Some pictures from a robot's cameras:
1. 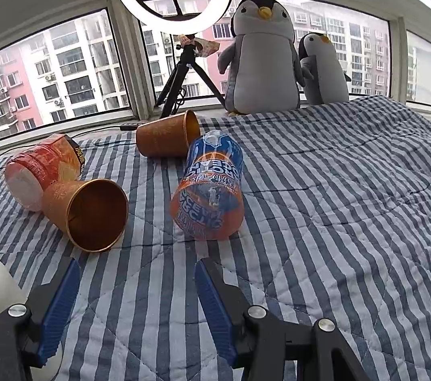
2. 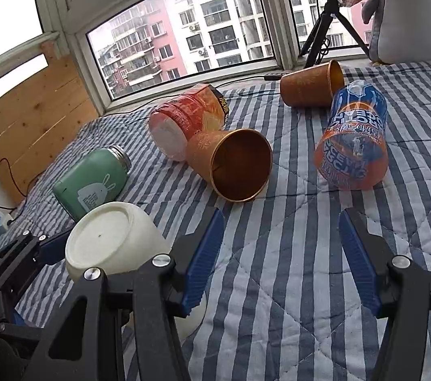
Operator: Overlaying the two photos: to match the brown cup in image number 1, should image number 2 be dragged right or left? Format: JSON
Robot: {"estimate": "left"}
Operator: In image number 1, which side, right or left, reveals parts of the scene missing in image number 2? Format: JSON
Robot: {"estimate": "right"}
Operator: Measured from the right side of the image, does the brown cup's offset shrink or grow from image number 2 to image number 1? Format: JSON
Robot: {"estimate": "grow"}
